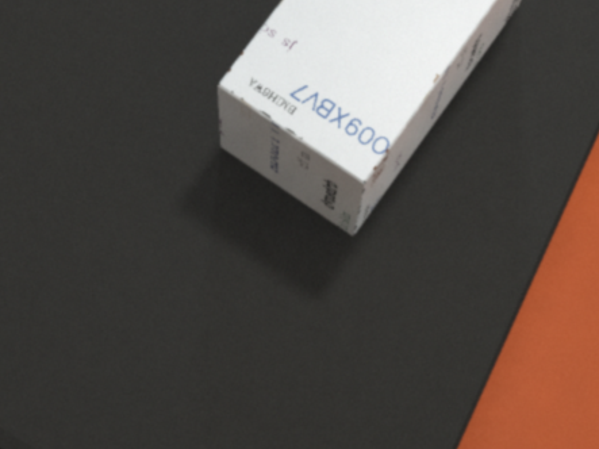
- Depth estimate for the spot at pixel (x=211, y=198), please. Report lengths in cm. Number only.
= 72.9
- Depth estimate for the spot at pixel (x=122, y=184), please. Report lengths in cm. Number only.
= 72.9
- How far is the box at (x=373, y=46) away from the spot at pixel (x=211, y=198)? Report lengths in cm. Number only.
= 10.5
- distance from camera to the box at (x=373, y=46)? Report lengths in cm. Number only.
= 66.7
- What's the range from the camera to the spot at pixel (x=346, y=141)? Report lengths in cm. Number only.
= 65.7
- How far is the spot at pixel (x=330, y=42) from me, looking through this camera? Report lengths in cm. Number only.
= 66.7
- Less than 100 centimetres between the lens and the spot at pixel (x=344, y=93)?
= Yes
